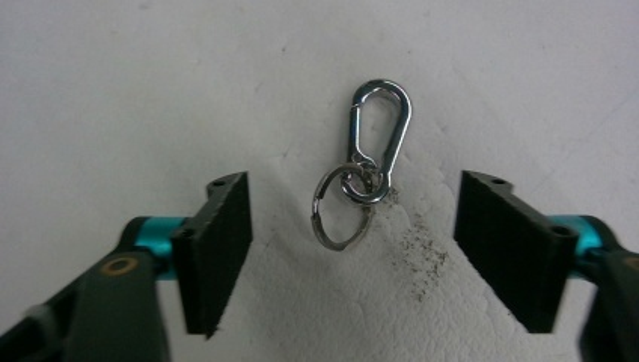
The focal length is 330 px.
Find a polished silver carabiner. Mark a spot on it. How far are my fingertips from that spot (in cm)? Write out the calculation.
Where the fingertips would meet: at (345, 199), depth ≈ 11.2 cm
Polished silver carabiner: at (380, 86), depth ≈ 12.3 cm
Forward = object depth - fingertip depth = 12.3 - 11.2 = 1.1 cm
Right of the fingertips ≈ 1.4 cm
Down from the fingertips ≈ -4.2 cm
Straight-line distance = √(forward² + right² + down²) = √(1.1² + 1.4² + (-4.2)²) = 4.6 cm
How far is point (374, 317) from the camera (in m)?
0.11
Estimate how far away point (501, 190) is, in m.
0.08
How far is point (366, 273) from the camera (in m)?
0.12
